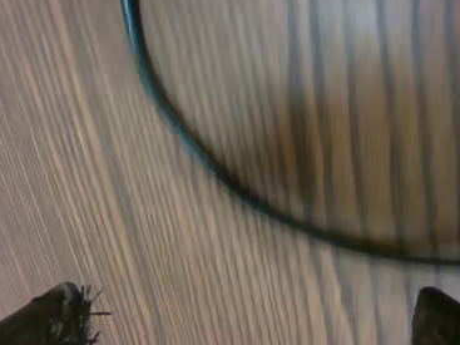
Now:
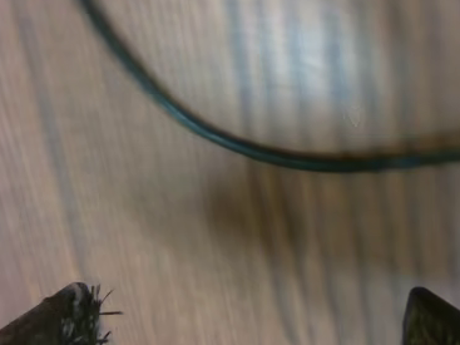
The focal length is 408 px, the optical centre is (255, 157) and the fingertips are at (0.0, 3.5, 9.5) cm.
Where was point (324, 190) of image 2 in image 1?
[382, 273]
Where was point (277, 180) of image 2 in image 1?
[337, 258]
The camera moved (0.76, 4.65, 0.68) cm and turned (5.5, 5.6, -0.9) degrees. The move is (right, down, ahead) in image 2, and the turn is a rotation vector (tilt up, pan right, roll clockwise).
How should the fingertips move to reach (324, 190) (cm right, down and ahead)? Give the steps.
Match in image 1: (382, 273)
Lens distortion: small
With the camera's turn undone = (382, 273) rotated by (-5.5, -5.6, 0.9) degrees = (341, 315)
Disparity in y = 315 − 190 = 125 px
Pixels from centre = 315 − 157 = 158 px
Depth = (focal length × move down − pixels from centre × move ahead) / disparity = (408 × 4.65 − 158 × 0.68) / 125 = (1897.2 − 107.44) / 125 = 1789.76 / 125 = 14.3 cm
Right of the camera = (x − centre x) × depth / focal length = (324 − 255) × 14.3 / 408 = 2.4 cm
Down from the camera = (y − centre y) × depth / focal length = (190 − 157) × 14.3 / 408 = 1.2 cm
From the fingertips = (right, down, depth) − fingertips = (2.4, 1.2, 14.3) − (0.0, 3.5, 9.5) = (2.4, -2.3, 4.8) cm
Would closing now pinch that exact spot? no
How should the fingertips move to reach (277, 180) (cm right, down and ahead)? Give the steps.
Match in image 1: (337, 258)
Lens distortion: small
With the camera's turn undone = (337, 258) rotated by (-5.5, -5.6, 0.9) degrees = (296, 300)
Disparity in y = 300 − 180 = 120 px
Pixels from centre = 300 − 157 = 143 px
Depth = (focal length × move down − pixels from centre × move ahead) / disparity = (408 × 4.65 − 143 × 0.68) / 120 = (1897.2 − 97.24) / 120 = 1799.96 / 120 = 15.0 cm
Right of the camera = (x − centre x) × depth / focal length = (277 − 255) × 15.0 / 408 = 0.8 cm
Down from the camera = (y − centre y) × depth / focal length = (180 − 157) × 15.0 / 408 = 0.8 cm
From the fingertips = (right, down, depth) − fingertips = (0.8, 0.8, 15.0) − (0.0, 3.5, 9.5) = (0.8, -2.7, 5.5) cm
Would closing now pinch that exact spot? no
